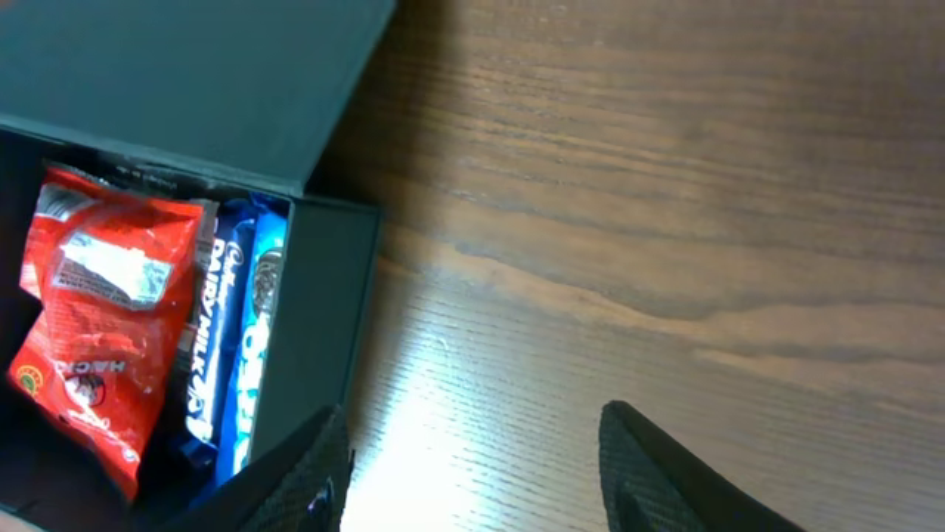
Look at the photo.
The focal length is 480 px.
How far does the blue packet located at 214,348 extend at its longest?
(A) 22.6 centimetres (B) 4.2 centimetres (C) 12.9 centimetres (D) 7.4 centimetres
(C)
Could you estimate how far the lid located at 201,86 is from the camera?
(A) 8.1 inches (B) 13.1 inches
(A)
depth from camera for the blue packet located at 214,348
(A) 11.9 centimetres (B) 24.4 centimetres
(B)
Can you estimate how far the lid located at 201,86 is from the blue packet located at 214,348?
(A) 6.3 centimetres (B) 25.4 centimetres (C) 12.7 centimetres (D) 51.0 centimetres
(C)
